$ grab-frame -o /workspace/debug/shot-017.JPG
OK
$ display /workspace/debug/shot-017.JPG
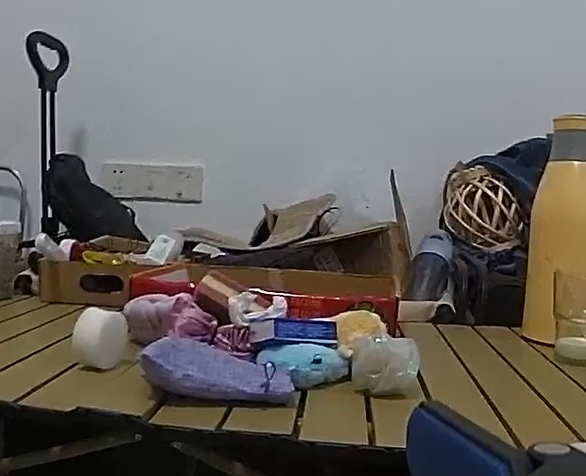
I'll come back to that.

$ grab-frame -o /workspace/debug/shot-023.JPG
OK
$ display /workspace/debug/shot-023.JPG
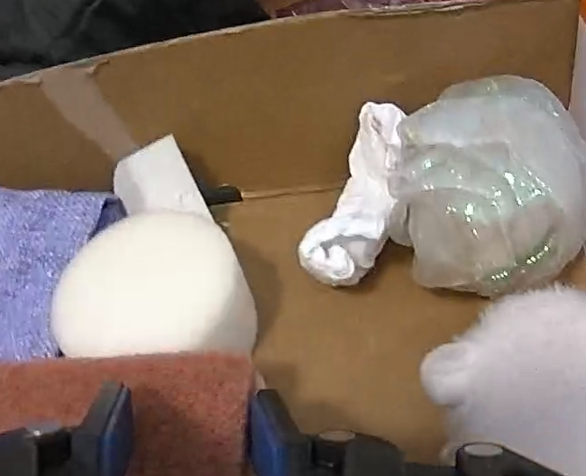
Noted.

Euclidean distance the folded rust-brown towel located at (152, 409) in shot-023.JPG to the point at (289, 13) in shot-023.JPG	11.2 inches
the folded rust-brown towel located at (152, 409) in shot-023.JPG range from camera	5.7 inches
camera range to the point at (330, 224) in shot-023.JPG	8.0 inches
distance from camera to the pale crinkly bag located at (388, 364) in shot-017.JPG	23.5 inches
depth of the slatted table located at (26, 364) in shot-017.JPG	25.1 inches
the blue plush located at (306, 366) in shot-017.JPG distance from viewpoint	24.3 inches
